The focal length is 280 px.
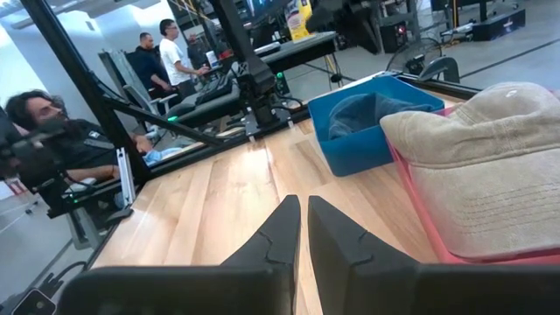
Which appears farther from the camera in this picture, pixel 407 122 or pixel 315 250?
pixel 407 122

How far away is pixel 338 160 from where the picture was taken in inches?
16.98

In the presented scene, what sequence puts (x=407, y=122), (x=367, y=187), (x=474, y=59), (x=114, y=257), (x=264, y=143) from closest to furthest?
(x=407, y=122), (x=367, y=187), (x=114, y=257), (x=264, y=143), (x=474, y=59)

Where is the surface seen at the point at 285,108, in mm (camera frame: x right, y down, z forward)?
(22, -138, 779)

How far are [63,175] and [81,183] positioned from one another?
1.89 inches

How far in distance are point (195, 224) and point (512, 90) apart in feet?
1.482

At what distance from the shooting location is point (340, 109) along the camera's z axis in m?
0.478

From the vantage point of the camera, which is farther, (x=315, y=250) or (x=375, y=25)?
(x=375, y=25)

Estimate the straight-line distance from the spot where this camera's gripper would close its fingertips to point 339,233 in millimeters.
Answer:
36

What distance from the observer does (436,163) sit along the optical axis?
25.4 centimetres

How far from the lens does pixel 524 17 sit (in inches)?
132.10

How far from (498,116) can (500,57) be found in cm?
338.0

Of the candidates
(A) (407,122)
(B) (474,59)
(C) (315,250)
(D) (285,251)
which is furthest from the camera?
(B) (474,59)

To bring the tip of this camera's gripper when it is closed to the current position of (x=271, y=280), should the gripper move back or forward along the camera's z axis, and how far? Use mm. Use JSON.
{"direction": "back", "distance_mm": 75}

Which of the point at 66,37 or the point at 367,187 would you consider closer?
the point at 367,187

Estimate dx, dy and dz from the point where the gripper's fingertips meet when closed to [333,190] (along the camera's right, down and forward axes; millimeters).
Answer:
(73, 28, 315)

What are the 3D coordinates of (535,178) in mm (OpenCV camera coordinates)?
(177, 14, 192)

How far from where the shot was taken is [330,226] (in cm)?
7.9

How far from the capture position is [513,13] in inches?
130.01

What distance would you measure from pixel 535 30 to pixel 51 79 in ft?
21.035

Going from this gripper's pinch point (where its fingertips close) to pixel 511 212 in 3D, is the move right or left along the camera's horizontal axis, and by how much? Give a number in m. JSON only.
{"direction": "right", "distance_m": 0.147}

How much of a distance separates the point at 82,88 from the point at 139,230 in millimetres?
378

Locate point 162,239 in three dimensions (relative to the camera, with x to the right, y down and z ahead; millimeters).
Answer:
(-194, 135, 475)

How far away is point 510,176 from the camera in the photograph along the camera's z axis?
0.663 feet

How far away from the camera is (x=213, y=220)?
0.469 m

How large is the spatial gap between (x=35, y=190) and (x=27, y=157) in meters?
0.087

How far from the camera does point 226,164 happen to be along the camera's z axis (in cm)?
67.5
